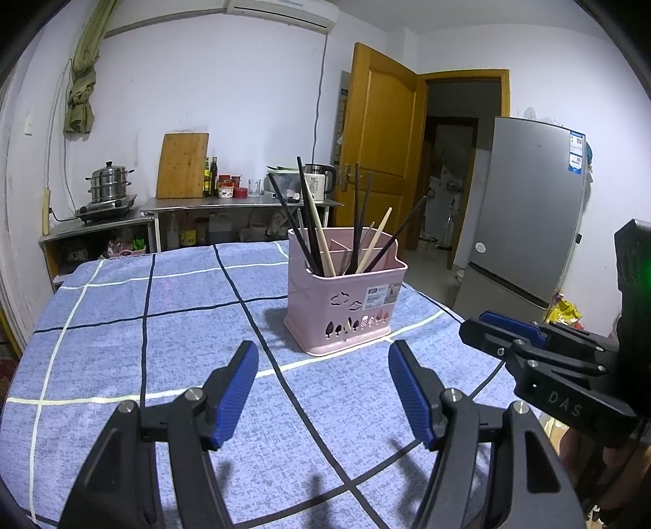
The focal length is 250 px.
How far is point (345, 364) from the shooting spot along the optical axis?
298 millimetres

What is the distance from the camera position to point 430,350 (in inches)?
13.09

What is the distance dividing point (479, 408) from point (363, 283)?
0.233 metres

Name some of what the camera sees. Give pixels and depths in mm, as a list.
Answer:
- blue checked tablecloth (163,326): 307 mm
- white label (382,294): 326 mm
- pink plastic utensil basket (346,309): 304 mm

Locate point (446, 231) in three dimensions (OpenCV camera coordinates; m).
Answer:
(1.991, -0.772, 3.614)

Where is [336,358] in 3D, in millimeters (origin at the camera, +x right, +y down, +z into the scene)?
(18, 99, 306)

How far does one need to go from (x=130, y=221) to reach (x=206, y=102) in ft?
3.119

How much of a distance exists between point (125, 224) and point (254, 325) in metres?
1.065

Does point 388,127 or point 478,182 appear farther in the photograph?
point 478,182

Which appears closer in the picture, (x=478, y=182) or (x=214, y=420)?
(x=214, y=420)

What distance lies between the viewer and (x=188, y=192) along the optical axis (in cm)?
135.1

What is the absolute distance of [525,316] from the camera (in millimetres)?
834

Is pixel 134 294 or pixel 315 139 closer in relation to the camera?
pixel 134 294

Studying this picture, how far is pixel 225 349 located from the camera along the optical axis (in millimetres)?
294

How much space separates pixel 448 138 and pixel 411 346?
11.783ft

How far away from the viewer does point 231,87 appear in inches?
48.67

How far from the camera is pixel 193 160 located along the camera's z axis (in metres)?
1.297

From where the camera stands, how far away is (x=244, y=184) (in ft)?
5.214
